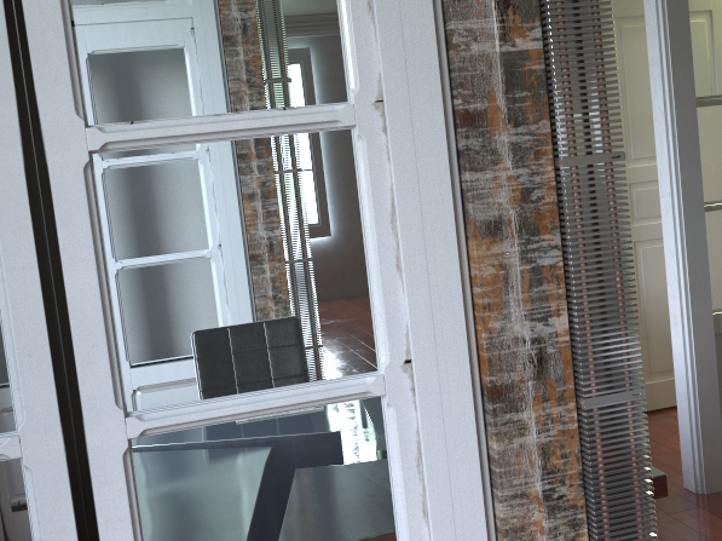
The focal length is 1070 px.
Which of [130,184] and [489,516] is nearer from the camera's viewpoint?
[130,184]

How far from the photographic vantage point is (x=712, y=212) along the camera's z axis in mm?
4345

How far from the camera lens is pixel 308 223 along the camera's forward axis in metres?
1.69

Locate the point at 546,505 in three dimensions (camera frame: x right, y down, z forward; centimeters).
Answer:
(31, 39, 178)

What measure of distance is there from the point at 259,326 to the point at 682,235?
2.92m

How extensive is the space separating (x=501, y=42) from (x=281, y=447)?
2.39ft

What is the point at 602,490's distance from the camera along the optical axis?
177 centimetres

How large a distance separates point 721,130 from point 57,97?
11.0 feet

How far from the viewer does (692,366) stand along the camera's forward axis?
4.26m

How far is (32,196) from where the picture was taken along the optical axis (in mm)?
1578

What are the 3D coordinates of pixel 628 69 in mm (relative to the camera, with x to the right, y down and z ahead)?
(1380, -1038, 5435)

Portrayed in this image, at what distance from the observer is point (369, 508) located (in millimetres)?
1747

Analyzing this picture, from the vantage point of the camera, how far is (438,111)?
1690 millimetres

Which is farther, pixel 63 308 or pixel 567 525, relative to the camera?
pixel 567 525

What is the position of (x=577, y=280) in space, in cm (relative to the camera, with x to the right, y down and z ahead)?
(35, 2, 173)

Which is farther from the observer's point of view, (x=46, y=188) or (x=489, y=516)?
(x=489, y=516)

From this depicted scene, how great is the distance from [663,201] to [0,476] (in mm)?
3234

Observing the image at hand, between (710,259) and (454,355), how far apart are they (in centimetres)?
294

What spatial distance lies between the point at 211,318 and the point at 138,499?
0.29m

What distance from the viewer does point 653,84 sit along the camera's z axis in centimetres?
422

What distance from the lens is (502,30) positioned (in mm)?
1691
